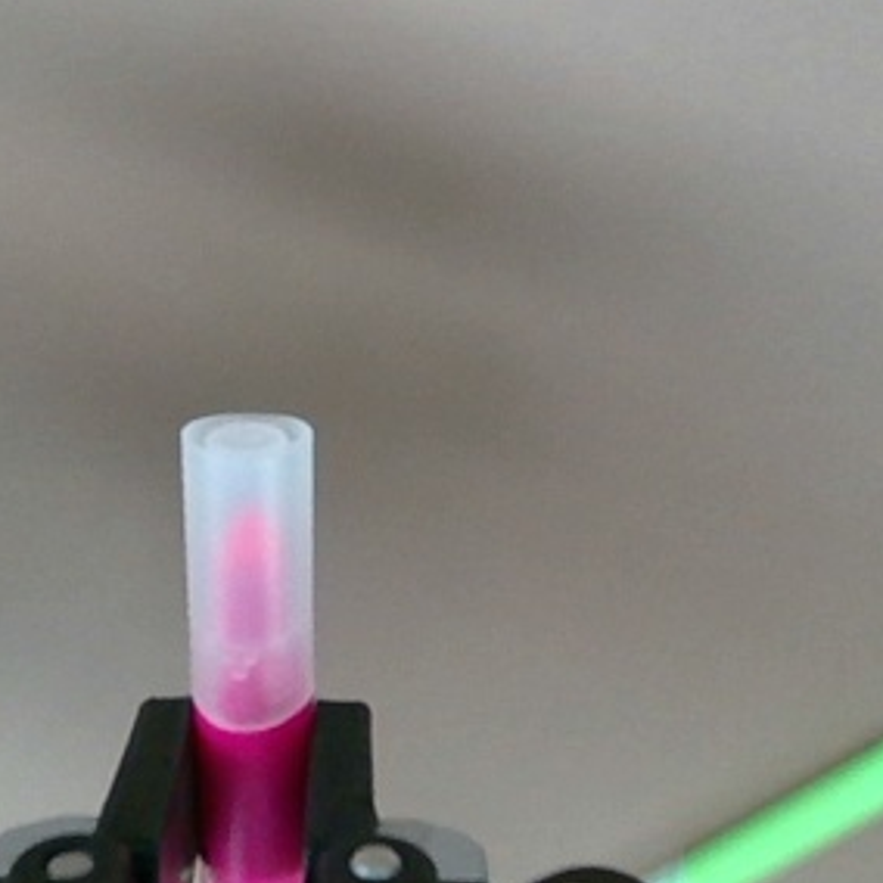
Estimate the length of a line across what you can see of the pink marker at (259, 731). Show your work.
Actual size: about 1.3 cm
Edge pixels: (197, 732), (309, 731)
Apparent size = sqrt((309 - 197)^2 + (732 - 731)^2) = 112 px
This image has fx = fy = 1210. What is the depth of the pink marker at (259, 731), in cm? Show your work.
Depth = focal length * actual size / apparent size = 1210 * 1.3 / 112 = 14.0 cm
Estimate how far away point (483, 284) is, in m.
0.348
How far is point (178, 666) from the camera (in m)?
0.401
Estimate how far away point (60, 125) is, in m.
0.335
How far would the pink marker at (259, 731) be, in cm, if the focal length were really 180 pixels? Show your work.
Depth = focal length * actual size / apparent size = 180 * 1.3 / 112 = 2.1 cm
